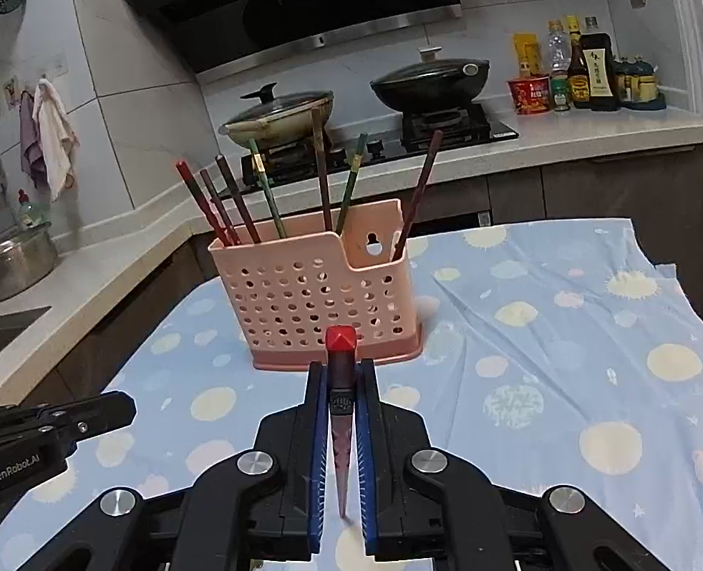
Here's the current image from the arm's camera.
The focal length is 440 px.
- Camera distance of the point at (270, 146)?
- 112.2cm
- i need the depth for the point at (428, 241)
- 63.7cm
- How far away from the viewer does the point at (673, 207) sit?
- 82.4cm
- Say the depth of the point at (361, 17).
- 116.4cm
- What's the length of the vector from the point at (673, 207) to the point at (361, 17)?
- 101.5cm
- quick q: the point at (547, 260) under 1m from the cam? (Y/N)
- Y
